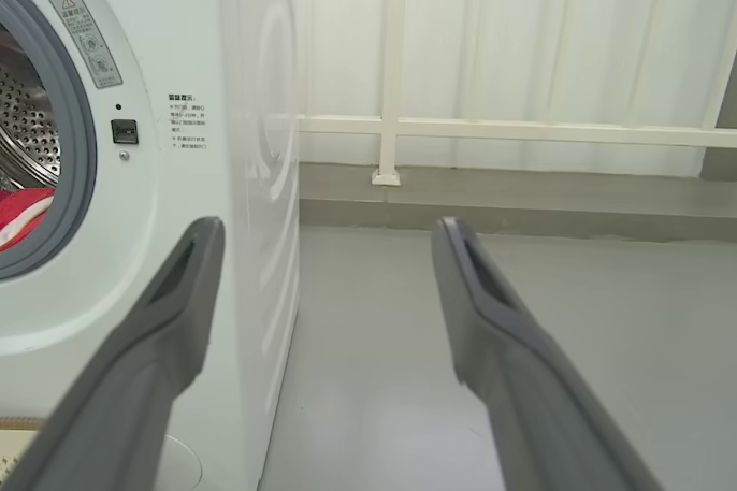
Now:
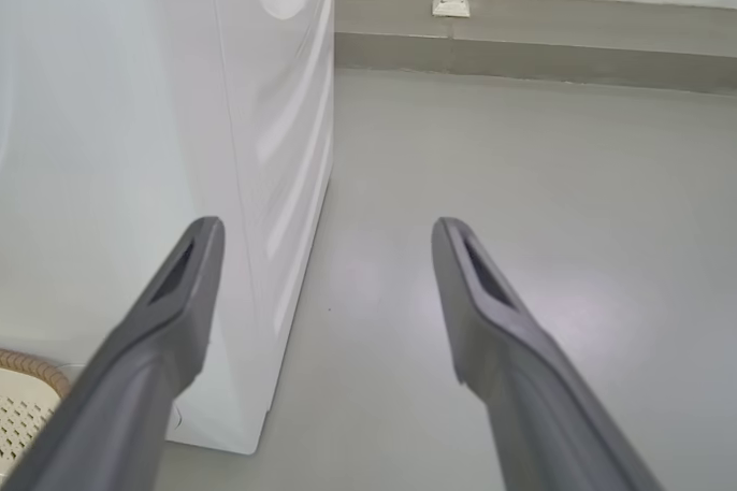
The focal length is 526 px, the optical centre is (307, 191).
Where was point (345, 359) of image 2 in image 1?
[316, 443]
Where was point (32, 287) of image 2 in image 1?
hidden
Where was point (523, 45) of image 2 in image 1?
[443, 207]
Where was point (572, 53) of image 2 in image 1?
[480, 211]
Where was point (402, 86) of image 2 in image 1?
[353, 239]
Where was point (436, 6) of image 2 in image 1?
[374, 178]
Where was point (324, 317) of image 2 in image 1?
[299, 414]
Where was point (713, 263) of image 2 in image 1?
[586, 363]
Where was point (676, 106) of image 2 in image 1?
[561, 249]
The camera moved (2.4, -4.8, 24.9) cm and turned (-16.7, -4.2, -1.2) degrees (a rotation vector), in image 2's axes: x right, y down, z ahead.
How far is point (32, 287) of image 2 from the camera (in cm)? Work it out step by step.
Match in image 1: hidden, so can't triangulate
Depth by eye ≈ 34.2 cm
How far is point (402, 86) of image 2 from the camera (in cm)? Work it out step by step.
Match in image 1: (353, 239)
Lens distortion: small
With the camera's turn undone = (353, 239) rotated by (16.7, 4.2, 1.2) degrees = (394, 85)
Parallax in x = 394 - 402 = -8 px, too small to triangulate
Depth by eye ≈ 104.2 cm
